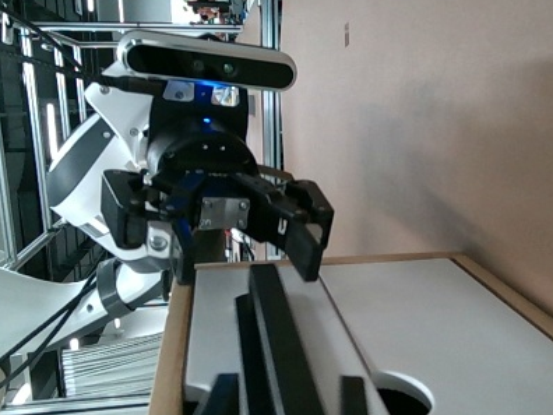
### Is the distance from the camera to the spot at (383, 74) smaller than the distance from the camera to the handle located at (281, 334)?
No

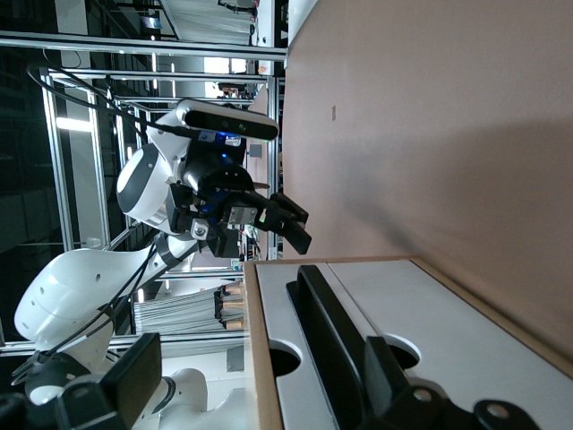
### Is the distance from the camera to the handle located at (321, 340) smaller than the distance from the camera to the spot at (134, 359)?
No

